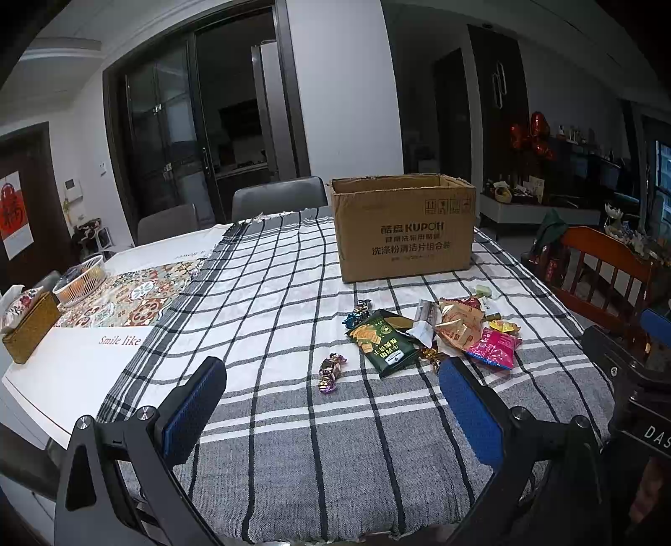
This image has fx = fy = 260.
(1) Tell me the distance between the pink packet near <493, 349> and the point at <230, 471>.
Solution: 30 cm
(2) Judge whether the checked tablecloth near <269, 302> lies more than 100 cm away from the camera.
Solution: no
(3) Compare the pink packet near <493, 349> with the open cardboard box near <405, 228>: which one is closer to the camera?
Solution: the pink packet
